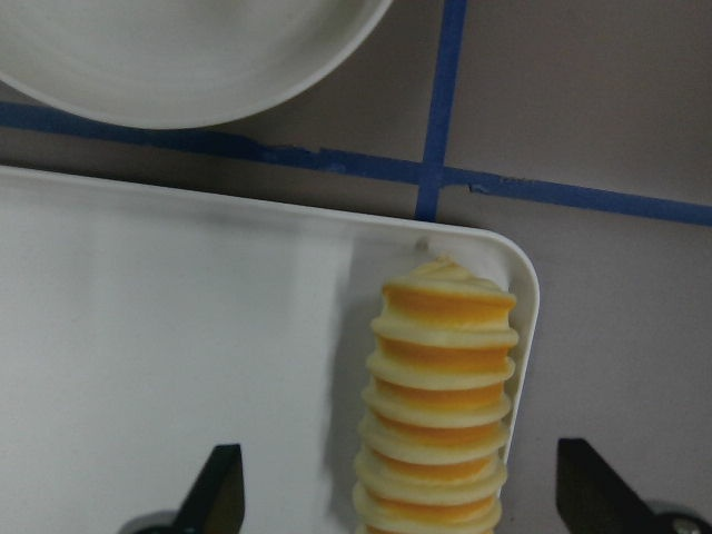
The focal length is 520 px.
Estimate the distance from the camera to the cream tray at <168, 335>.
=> 0.228 m.
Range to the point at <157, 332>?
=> 0.227 m or so.
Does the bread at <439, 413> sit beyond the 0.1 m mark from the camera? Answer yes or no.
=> yes
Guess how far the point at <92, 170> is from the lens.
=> Roughly 0.214 m from the viewpoint.
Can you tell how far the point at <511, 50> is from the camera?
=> The point at <511, 50> sits about 0.228 m away.
